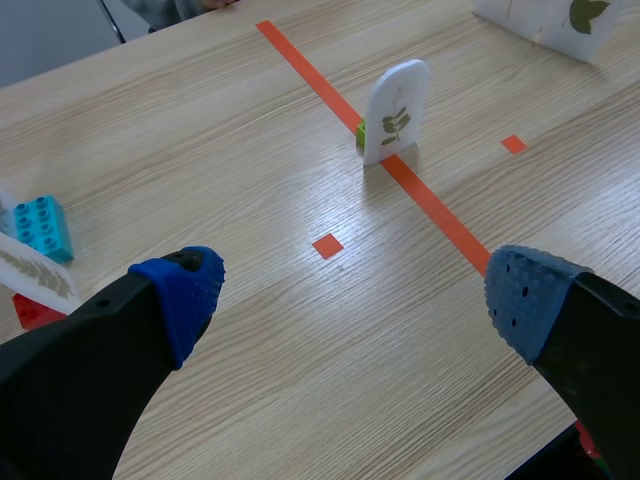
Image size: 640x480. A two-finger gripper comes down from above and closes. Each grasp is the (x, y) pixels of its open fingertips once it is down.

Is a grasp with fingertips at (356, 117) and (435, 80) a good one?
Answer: Yes

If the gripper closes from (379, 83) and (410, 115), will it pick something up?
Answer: Yes

